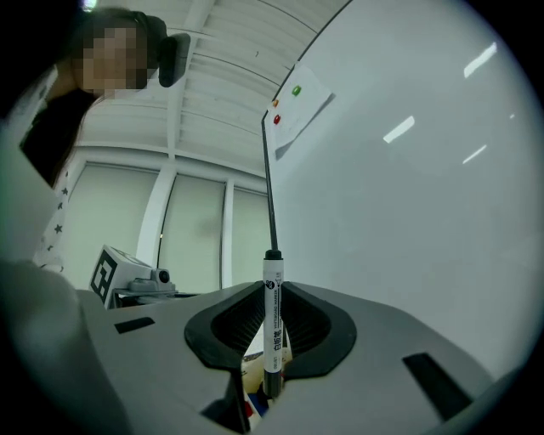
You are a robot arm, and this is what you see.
What depth would a depth sensor at the camera report for the marker at (272, 323)? Say it as you would aloud.
four inches

Please identify which of the red magnet at (276, 119) and the point at (353, 217) is nearest the camera.
the point at (353, 217)

How far does the point at (313, 120) lie from the point of view of this shot? Say it as you would aloud.
eight inches

